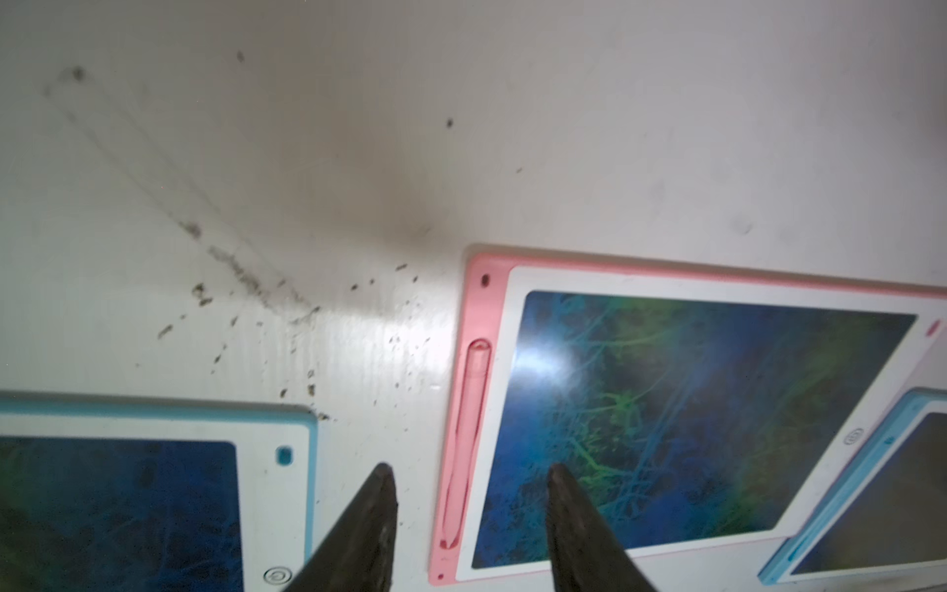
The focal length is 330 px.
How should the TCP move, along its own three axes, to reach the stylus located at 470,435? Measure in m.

0.001m left, 0.039m down, 0.050m forward

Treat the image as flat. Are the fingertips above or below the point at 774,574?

above

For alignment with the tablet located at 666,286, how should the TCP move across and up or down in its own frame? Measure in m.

0.084m right, 0.026m up

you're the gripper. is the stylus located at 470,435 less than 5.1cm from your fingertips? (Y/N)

N

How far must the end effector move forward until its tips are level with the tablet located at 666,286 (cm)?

around 6.7cm

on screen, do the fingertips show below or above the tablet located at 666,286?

below

